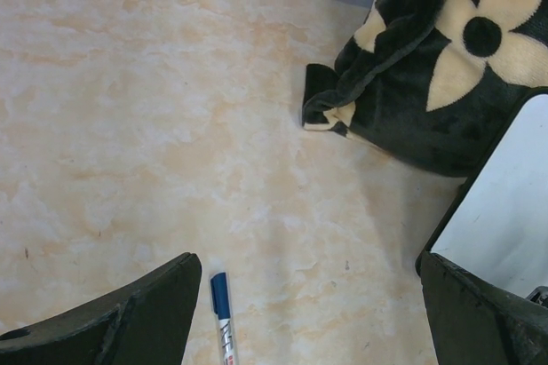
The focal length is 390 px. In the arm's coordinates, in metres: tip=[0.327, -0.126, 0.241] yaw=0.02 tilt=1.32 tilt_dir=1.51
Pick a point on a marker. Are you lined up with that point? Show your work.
Marker: at (220, 297)
Spot straight below the gripper: (232, 335)
Offset right in the picture: about -0.014 m
Offset up in the picture: about 0.031 m
Picture right, in the arm's axes = (cos(yaw), sin(yaw)) = (cos(0.02), sin(0.02)) = (1.000, 0.020)
Picture up, in the arm's axes = (-sin(yaw), cos(yaw)) = (-0.020, 1.000)
Move = offset right * picture right + offset up * picture up = -0.014 * (1.000, 0.020) + 0.031 * (-0.020, 1.000) = (-0.015, 0.031) m
New position = tip + move = (0.327, -0.126) + (-0.015, 0.031) = (0.312, -0.095) m
Length of the move = sqrt((-0.015)^2 + 0.031^2) = 0.034 m
Lined up (within 0.02 m)? 0.034 >= 0.02, so no
